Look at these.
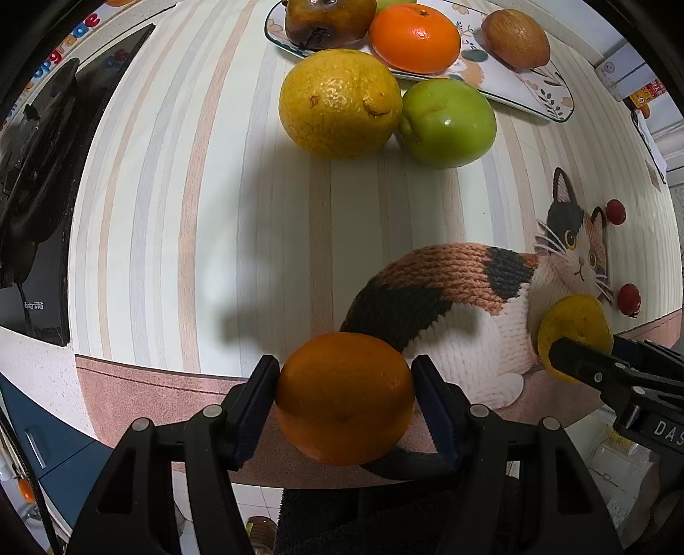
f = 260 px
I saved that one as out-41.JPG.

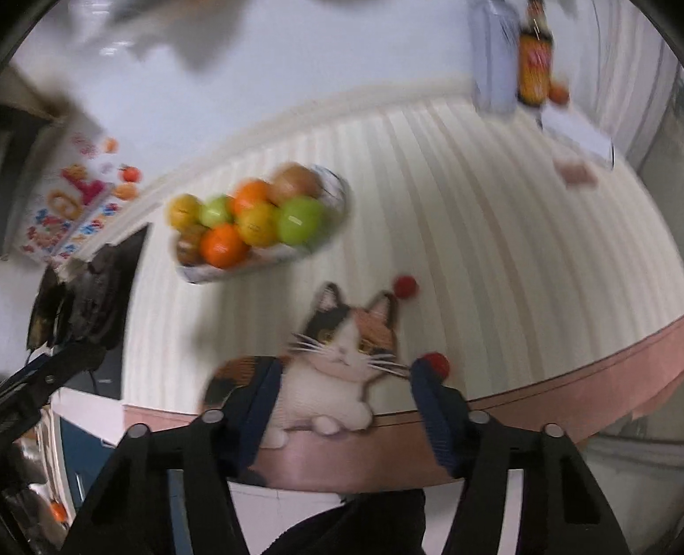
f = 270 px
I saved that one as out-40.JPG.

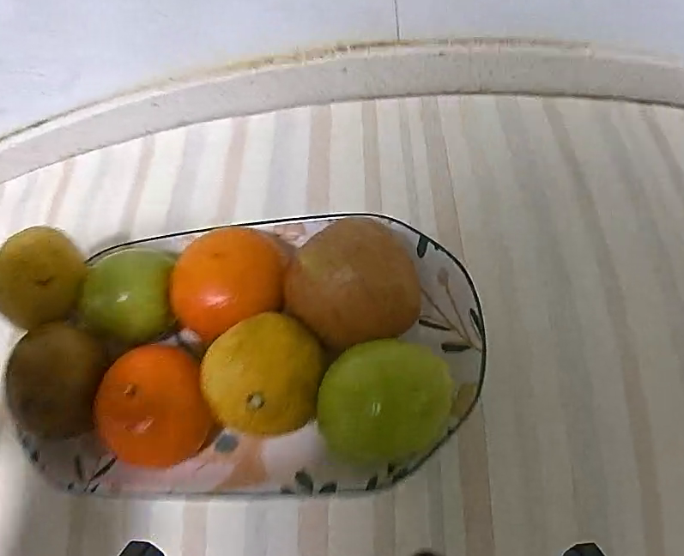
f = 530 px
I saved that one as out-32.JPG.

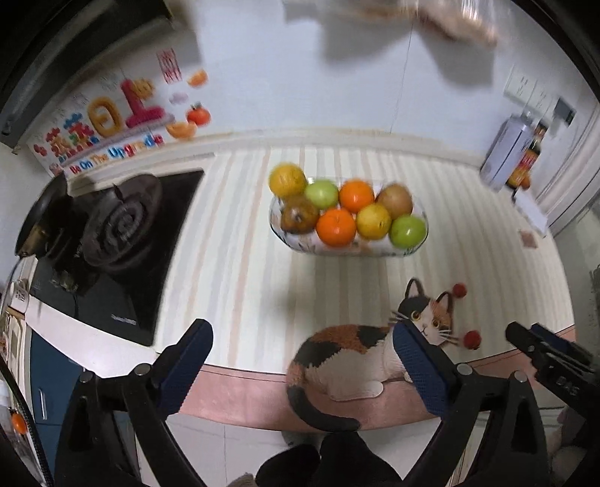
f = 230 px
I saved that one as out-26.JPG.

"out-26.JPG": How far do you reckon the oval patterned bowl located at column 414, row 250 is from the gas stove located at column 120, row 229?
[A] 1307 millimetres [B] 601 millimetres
B
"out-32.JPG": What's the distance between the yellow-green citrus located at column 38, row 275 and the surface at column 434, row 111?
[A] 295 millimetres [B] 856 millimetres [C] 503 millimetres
A
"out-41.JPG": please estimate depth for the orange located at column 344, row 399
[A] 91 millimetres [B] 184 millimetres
A
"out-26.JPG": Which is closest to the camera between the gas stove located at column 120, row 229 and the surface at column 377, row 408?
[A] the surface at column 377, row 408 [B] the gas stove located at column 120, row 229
A
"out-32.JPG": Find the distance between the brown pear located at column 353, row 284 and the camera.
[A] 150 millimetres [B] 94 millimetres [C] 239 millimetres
C
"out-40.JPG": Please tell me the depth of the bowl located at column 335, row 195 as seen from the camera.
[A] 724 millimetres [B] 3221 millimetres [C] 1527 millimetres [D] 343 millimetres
D
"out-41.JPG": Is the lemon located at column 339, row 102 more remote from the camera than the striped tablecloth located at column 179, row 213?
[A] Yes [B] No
B
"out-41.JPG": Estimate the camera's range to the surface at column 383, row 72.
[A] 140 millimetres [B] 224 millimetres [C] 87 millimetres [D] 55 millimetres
C
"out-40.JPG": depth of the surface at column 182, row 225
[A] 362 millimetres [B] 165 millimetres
A
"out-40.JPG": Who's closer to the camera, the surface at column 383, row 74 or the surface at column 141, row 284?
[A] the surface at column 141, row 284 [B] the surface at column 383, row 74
B
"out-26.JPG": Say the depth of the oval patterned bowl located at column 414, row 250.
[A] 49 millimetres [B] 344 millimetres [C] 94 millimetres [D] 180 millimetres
B
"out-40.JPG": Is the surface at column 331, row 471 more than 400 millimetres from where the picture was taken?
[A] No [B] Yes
A
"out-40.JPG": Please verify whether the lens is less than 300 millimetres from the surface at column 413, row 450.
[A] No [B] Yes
B
